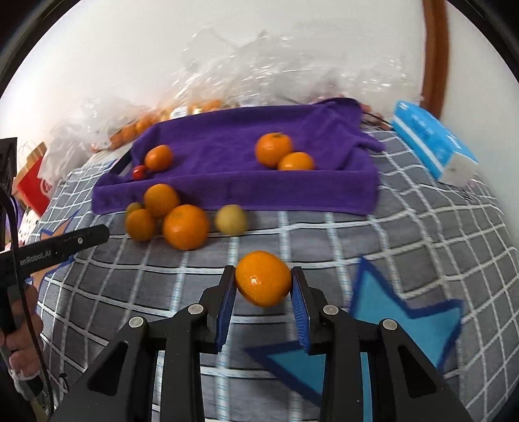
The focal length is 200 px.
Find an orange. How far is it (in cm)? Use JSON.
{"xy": [263, 280], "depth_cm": 9.8}
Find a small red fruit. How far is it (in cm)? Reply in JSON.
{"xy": [139, 173], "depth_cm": 22.7}
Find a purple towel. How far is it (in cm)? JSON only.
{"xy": [339, 185], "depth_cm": 16.2}
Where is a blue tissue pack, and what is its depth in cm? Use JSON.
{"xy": [426, 142], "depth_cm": 19.6}
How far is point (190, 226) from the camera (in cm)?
15.1
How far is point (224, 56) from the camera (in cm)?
31.3
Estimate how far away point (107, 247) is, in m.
0.17
